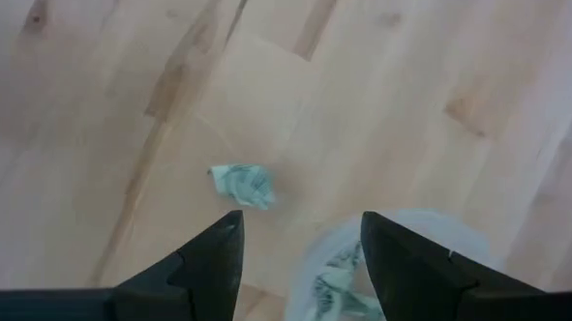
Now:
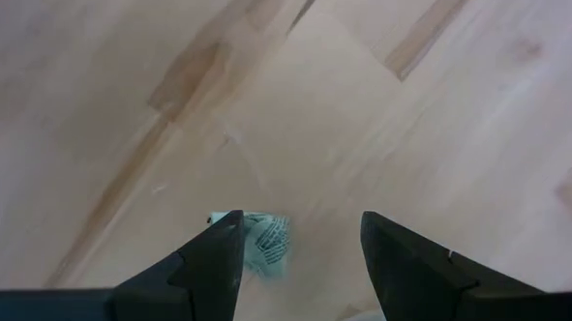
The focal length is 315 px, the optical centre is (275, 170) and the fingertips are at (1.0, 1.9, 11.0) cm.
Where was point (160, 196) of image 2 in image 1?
[168, 173]
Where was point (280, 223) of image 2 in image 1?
[263, 169]
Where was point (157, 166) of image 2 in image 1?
[161, 153]
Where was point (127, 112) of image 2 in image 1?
[134, 122]
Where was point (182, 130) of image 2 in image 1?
[172, 127]
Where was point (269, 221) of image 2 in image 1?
[257, 169]
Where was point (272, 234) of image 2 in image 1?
[261, 176]
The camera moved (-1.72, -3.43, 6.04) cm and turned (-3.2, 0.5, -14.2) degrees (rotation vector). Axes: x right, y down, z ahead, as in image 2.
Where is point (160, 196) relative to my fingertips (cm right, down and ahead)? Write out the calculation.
Same point in image 1: (168, 173)
Lens distortion: small
Without the rotation = (168, 173) rotated by (3.2, -0.5, 14.2) degrees = (169, 129)
Shift in y = 129 - 196 = -67 px
Pixels from centre = 129 - 170 = -41 px
Depth = (focal length × move down - pixels from centre × move ahead) / shift = (315 × (-3.43) - (-41) × 6.04) / (-67) = (-1080.45 - (-247.64)) / (-67) = -832.81 / (-67) = 12.4 cm
Right of the camera = (x - centre x) × depth / focal length = (160 - 275) × 12.4 / 315 = -4.5 cm
Down from the camera = (y - centre y) × depth / focal length = (196 - 170) × 12.4 / 315 = 1.0 cm
Offset = (right, down, depth) - fingertips = (-4.5, 1.0, 12.4) - (1.0, 1.9, 11.0) = (-5.5, -0.9, 1.4) cm
Between the fingers? no
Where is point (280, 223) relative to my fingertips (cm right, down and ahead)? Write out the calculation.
Same point in image 1: (263, 169)
Lens distortion: small
Without the rotation = (263, 169) rotated by (3.2, -0.5, 14.2) degrees = (263, 148)
Shift in y = 148 - 223 = -75 px
Pixels from centre = 148 - 170 = -22 px
Depth = (focal length × move down - pixels from centre × move ahead) / shift = (315 × (-3.43) - (-22) × 6.04) / (-75) = (-1080.45 - (-132.88)) / (-75) = -947.57 / (-75) = 12.6 cm
Right of the camera = (x - centre x) × depth / focal length = (280 - 275) × 12.6 / 315 = 0.2 cm
Down from the camera = (y - centre y) × depth / focal length = (223 - 170) × 12.6 / 315 = 2.1 cm
Offset = (right, down, depth) - fingertips = (0.2, 2.1, 12.6) - (1.0, 1.9, 11.0) = (-0.8, 0.2, 1.6) cm
Between the fingers? maybe
